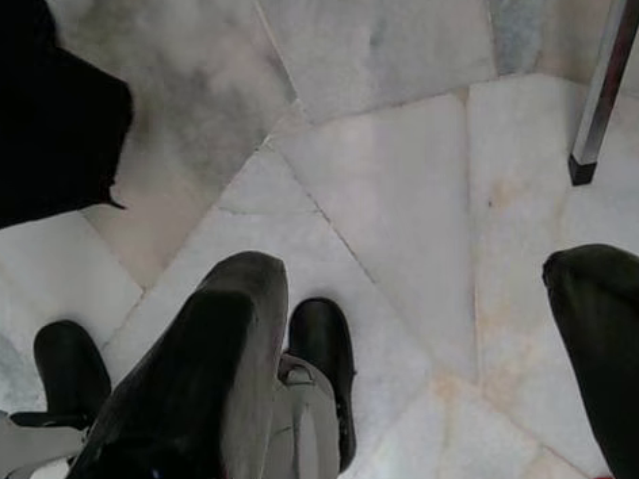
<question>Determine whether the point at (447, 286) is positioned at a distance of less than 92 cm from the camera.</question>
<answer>yes</answer>
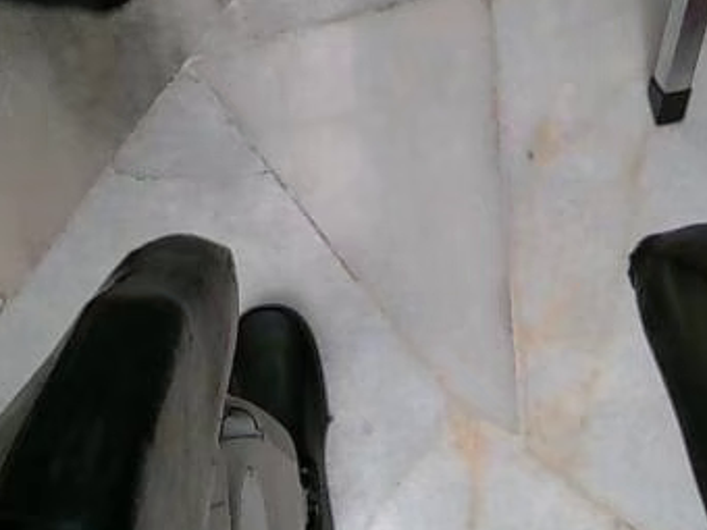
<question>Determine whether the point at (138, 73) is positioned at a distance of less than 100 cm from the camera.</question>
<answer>yes</answer>
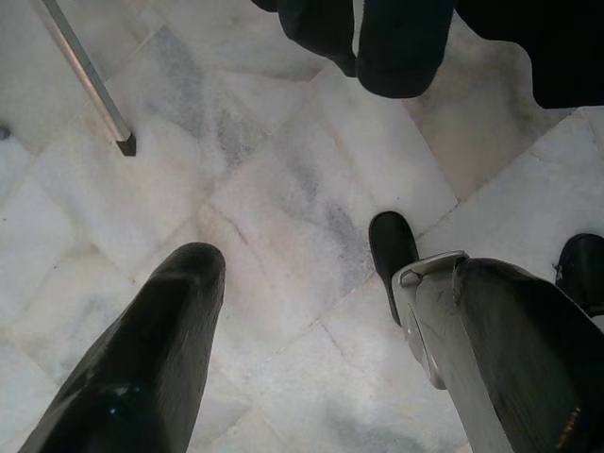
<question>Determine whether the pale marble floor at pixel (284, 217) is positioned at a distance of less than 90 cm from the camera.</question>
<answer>yes</answer>
